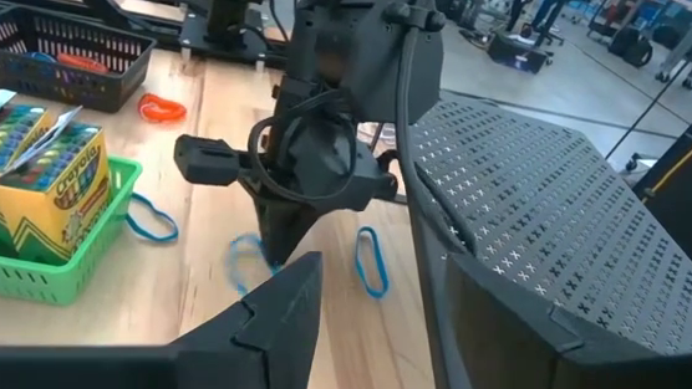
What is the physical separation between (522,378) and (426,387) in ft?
0.88

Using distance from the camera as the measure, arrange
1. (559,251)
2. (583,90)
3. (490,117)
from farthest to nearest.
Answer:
(583,90) → (490,117) → (559,251)

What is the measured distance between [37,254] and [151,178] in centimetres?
14.8

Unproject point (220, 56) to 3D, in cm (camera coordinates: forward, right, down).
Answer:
(60.8, -18.7, -20.7)

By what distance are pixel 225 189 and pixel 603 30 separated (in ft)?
19.66

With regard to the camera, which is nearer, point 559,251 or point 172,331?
point 559,251

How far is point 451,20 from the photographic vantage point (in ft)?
14.59

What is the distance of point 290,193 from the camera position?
0.29 meters

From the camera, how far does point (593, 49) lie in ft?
16.77

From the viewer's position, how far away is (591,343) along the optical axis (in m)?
0.06

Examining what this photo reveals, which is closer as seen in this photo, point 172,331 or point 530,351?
point 530,351

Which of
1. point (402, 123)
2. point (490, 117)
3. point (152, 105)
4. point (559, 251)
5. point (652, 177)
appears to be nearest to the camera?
point (402, 123)

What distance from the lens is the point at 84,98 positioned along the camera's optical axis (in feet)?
1.44

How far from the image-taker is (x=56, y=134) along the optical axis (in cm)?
25.7

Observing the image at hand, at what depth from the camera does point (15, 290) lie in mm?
264

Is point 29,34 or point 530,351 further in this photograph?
point 29,34

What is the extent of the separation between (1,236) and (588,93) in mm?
4703

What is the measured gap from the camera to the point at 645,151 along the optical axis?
3.16 meters

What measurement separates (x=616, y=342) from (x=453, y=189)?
0.21 m

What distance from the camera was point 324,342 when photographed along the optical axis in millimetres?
312

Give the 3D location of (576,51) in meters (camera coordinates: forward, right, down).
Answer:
(5.167, 3.009, -1.864)

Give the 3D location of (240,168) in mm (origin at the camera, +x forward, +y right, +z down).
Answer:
(294, -76, -19)

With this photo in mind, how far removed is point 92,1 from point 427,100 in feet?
1.71
